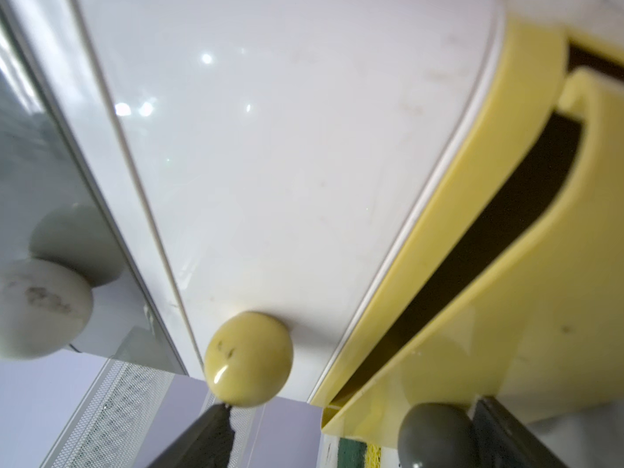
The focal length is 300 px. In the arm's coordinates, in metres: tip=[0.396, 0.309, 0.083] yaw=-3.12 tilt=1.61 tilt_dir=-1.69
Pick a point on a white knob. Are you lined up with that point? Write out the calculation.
White knob: pixel (26, 306)
Going straight down, the gripper lands at: (352, 417)
Error right in the image: about 0.009 m, ignoring height (the point only appears left of the landing spot because of the viewpoint)
Error up in the image: about 0.002 m
Image right, in the arm's axes = (cos(yaw), sin(yaw)) = (cos(-3.12), sin(-3.12)) = (-1.000, -0.022)
Image up, in the arm's axes = (-sin(yaw), cos(yaw)) = (0.022, -1.000)
Move = error right * image right + error up * image up = 0.009 * (-1.000, -0.022) + 0.002 * (0.022, -1.000) = (-0.009, -0.002) m
Target = tip + move = (0.396, 0.309) + (-0.009, -0.002) = (0.387, 0.307) m
Distance to move = sqrt((-0.009)^2 + (-0.002)^2) = 0.009 m
Lined up (within 0.02 m)? 0.009 < 0.02, so yes
